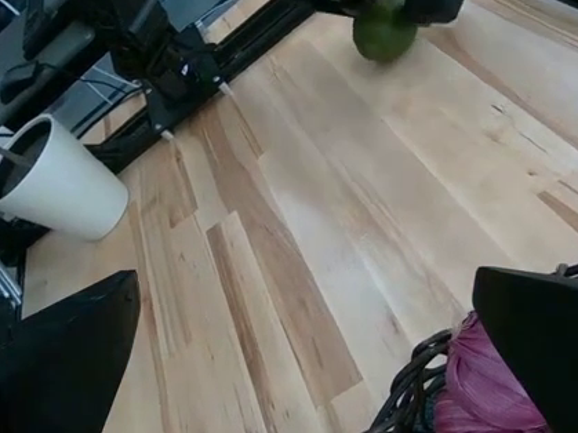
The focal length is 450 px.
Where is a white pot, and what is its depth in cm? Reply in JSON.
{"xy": [54, 175], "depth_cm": 52.1}
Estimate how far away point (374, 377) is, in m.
0.321
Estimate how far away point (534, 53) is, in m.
0.384
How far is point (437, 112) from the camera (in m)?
0.409
